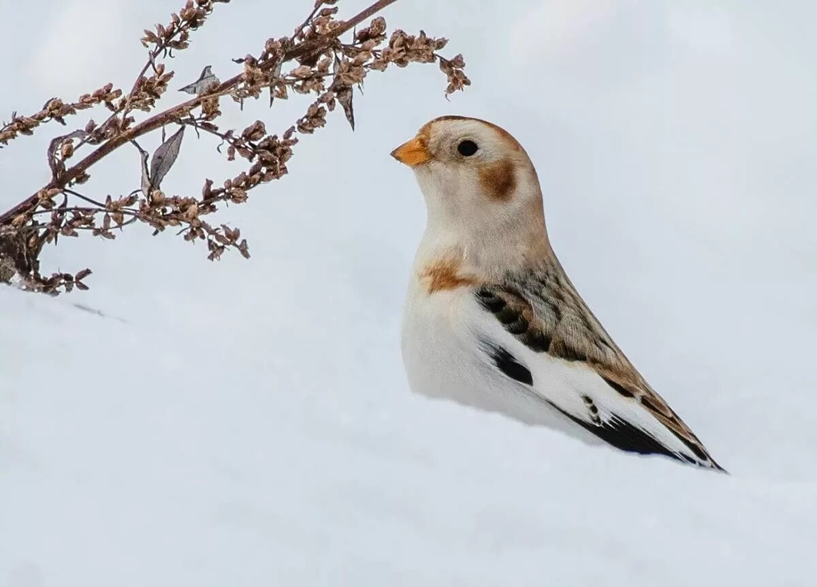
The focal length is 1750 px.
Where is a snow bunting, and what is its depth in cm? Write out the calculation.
Position in the image: (514, 305)
Endpoints: (408, 141), (624, 449)
Span in the image = √((624 - 408)² + (449 - 141)²) = 376 px
Actual span ≈ 12.3 cm
Depth = focal length × actual span / span in the image = 1750 × 12.3 / 376 = 57.2 cm
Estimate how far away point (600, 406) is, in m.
0.561
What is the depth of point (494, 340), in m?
0.557
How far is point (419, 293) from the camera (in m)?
0.576
